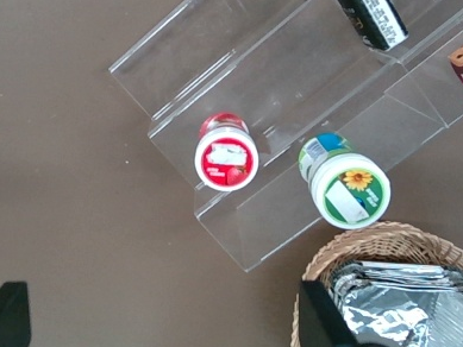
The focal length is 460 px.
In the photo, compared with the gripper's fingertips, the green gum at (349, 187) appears higher.
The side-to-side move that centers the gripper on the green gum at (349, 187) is 12.1 centimetres right.
